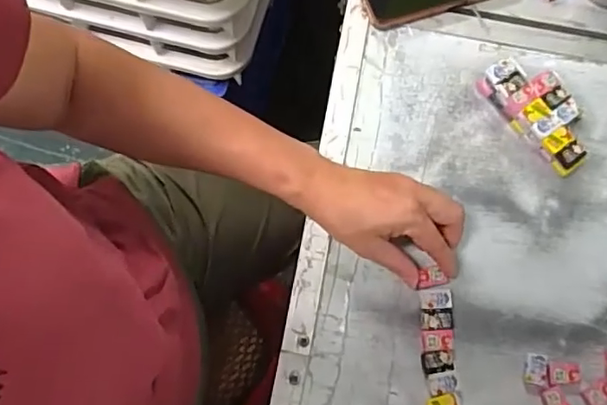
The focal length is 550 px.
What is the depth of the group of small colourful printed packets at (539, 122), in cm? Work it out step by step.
Edges: (490, 64), (585, 158)
True size ≈ 12.7 cm
Apparent size = √((585 - 490)² + (158 - 64)²) = 134 px
Depth = focal length × true size / apparent size = 550 × 12.7 / 134 = 52.1 cm
